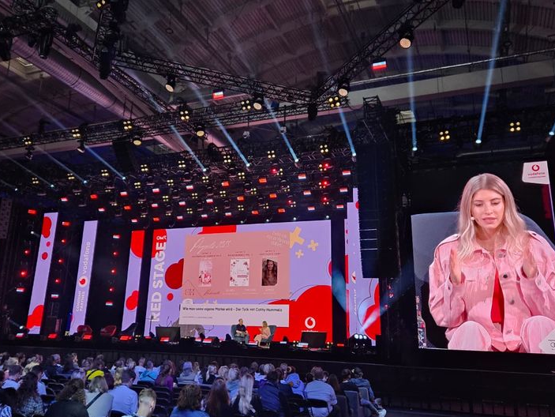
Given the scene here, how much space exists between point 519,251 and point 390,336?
3.54 m

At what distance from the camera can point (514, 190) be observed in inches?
469

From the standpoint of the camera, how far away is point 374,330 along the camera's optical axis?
14.6 meters

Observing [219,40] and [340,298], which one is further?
[340,298]

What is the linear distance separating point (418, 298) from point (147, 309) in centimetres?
987

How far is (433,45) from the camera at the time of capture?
1225 cm

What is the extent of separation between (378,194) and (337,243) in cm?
465

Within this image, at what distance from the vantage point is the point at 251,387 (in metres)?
5.25

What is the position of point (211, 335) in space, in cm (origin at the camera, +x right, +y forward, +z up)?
(-219, 1626, -421)

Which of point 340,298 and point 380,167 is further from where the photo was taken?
point 340,298

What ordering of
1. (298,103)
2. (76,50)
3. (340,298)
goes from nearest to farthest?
(76,50) → (298,103) → (340,298)

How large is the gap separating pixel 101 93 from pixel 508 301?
10.6 meters

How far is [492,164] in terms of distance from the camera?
12.3 meters

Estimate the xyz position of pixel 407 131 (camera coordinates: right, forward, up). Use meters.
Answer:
(3.27, 12.37, 1.95)

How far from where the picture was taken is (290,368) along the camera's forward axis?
9.88 m

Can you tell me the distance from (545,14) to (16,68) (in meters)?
13.0

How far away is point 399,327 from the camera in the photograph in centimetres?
1208

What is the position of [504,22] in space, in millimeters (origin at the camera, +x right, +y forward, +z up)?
(5046, 10934, 4141)

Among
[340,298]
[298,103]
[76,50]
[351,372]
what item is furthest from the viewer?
[340,298]

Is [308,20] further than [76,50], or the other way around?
[308,20]

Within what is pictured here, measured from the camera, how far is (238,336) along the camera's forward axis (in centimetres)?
1451

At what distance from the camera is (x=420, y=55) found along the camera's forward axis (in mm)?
12618

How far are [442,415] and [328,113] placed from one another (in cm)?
743
